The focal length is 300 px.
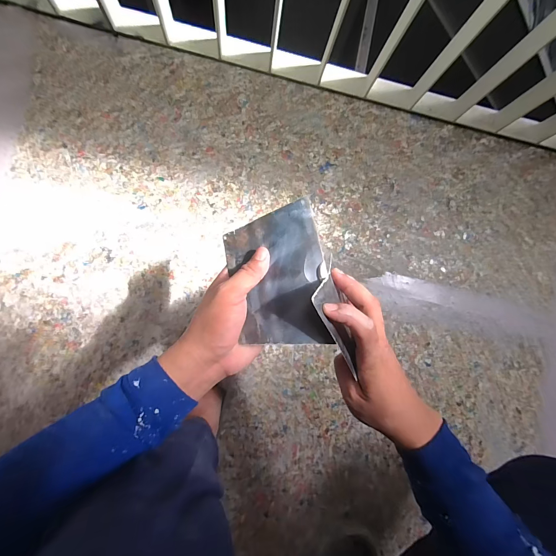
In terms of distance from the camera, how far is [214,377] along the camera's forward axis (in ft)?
0.925

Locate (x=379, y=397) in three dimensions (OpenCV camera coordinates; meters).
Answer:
(0.093, 0.108, 0.272)

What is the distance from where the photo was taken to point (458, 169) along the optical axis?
2.095 ft

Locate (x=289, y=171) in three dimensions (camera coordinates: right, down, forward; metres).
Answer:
(0.023, -0.214, 0.599)

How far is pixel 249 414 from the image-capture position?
0.562 meters

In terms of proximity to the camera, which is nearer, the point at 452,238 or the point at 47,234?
the point at 47,234

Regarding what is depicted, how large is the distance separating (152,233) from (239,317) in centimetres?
37.4

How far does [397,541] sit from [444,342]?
1.290ft

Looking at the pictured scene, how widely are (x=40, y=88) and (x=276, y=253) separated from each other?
23.90 inches

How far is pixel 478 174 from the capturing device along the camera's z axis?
646 mm

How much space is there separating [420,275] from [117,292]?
1.936 ft

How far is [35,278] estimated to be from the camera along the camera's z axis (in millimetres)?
538

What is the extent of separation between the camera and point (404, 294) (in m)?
0.609

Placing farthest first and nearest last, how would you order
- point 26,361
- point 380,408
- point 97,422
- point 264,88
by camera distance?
point 264,88 > point 26,361 > point 380,408 > point 97,422

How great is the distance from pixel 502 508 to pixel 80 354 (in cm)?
62.1

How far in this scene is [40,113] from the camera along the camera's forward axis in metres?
0.557

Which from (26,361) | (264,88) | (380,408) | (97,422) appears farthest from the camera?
(264,88)

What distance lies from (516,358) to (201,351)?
2.234 ft

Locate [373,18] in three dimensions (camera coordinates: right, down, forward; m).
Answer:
(0.371, -1.011, 1.168)

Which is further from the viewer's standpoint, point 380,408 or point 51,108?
point 51,108

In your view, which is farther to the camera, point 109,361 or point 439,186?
point 439,186

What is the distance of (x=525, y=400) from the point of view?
24.42 inches

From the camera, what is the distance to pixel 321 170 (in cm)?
60.7
